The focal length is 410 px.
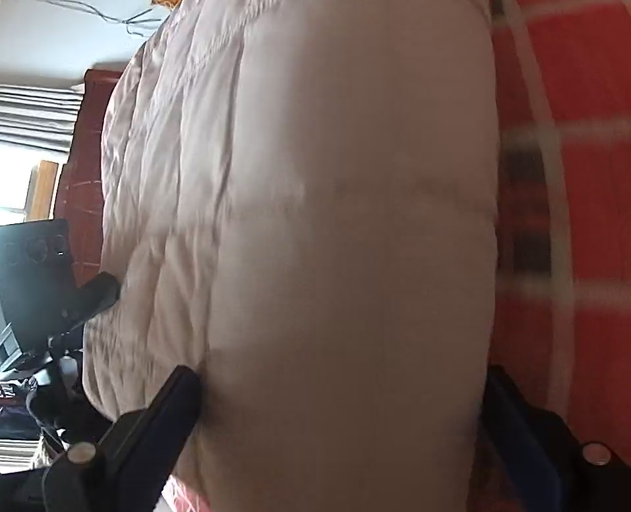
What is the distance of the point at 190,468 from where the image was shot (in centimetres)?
12.0

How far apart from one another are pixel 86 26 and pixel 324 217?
11.203 feet

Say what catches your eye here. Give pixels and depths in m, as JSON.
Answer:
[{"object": "quilted beige coat", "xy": [337, 178], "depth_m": 0.093}]

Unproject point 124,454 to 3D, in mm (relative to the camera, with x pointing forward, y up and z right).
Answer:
(74, -44, -43)

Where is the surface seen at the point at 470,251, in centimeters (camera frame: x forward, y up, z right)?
(9.6, 0.1, 3.9)

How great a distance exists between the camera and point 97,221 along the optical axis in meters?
2.433

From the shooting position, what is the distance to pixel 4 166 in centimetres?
229.2

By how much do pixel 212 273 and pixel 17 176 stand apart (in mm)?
3210

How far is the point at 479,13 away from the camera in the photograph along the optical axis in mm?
101

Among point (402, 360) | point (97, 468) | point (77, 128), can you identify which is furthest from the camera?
point (77, 128)

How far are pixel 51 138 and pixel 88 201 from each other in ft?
1.835

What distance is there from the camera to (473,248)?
0.096 m

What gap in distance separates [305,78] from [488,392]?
3.85 inches

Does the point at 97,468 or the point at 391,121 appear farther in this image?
the point at 391,121

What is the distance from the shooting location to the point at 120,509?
0.063 m

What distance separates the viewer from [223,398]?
10.8 centimetres

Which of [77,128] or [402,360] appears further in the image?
[77,128]

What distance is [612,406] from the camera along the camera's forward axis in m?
0.078
